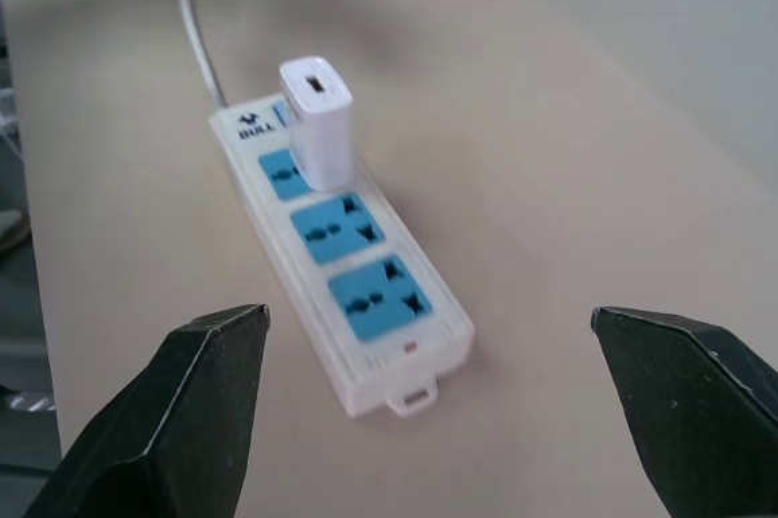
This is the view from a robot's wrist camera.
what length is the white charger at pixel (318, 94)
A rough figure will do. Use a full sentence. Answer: Based on the photo, the length of the white charger at pixel (318, 94) is estimated at 2 inches.
